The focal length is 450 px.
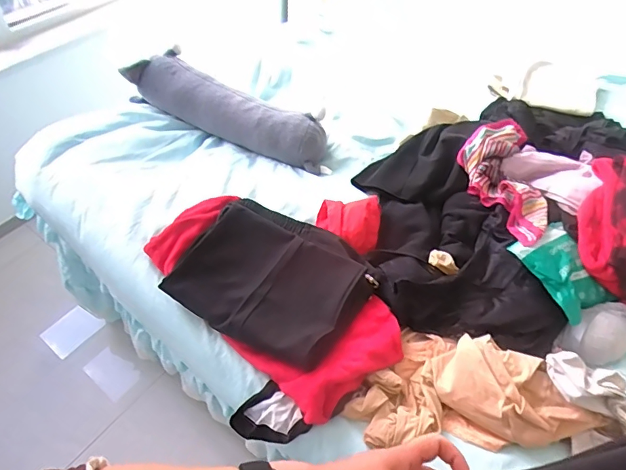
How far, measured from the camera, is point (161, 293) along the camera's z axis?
0.902m

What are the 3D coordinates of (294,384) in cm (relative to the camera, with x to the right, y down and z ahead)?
(-3.3, 25.7, 78.0)

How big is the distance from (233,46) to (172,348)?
96.1cm

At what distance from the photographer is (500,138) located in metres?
1.092

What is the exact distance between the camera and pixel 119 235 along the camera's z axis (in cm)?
97.3

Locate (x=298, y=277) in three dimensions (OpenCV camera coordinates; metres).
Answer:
(-0.028, 0.083, 0.882)

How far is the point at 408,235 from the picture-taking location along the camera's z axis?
983 mm

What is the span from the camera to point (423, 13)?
1699 millimetres

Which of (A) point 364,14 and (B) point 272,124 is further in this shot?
(A) point 364,14

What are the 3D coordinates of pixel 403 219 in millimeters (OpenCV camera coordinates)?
(202, -35, 1008)

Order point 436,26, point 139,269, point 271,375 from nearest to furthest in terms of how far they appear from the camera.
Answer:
point 271,375
point 139,269
point 436,26

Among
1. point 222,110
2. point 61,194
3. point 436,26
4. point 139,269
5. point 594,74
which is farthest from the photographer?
point 436,26

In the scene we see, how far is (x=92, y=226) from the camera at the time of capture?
977 mm

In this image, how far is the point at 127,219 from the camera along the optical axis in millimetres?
991

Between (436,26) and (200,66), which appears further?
(436,26)

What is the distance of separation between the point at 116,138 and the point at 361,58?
828mm

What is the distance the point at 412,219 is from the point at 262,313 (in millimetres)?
399

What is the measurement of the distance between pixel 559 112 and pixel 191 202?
3.562ft

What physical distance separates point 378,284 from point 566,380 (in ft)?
1.152

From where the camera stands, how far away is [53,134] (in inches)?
42.13

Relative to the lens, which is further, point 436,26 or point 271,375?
point 436,26

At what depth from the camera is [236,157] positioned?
1182 mm

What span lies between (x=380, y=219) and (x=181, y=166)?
514mm
